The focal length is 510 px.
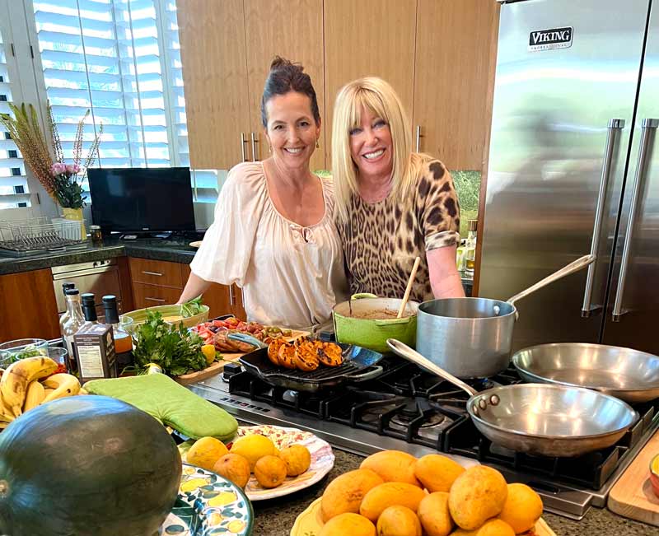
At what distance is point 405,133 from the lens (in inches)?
62.4

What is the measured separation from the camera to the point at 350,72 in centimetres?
298

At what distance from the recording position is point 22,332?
3182 millimetres

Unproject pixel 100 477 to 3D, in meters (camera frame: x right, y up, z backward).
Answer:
(-0.25, -0.23, -0.55)

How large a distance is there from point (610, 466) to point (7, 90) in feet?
14.0

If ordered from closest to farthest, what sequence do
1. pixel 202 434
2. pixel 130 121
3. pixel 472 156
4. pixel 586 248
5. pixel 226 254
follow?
pixel 202 434, pixel 226 254, pixel 586 248, pixel 472 156, pixel 130 121

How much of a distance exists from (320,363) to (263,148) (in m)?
2.54

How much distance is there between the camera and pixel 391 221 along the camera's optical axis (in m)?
1.64

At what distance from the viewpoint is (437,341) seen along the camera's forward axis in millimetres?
1070

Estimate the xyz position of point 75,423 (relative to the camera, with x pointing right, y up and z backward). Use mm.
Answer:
(-285, -174, -572)

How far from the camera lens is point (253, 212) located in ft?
5.90

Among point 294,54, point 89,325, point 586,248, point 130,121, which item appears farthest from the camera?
point 130,121

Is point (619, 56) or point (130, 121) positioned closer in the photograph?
point (619, 56)

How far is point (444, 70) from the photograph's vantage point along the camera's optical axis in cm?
263

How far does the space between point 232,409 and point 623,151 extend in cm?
187

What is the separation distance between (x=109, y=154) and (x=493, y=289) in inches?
129

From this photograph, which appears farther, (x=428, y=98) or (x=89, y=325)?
(x=428, y=98)

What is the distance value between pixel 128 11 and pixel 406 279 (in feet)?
12.0

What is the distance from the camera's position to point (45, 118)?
3861 millimetres

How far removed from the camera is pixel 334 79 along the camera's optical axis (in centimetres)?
304

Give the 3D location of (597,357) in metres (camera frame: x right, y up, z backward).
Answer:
(0.59, -0.20, -1.12)

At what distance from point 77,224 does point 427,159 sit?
2985 mm

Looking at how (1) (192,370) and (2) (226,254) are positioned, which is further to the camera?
(2) (226,254)
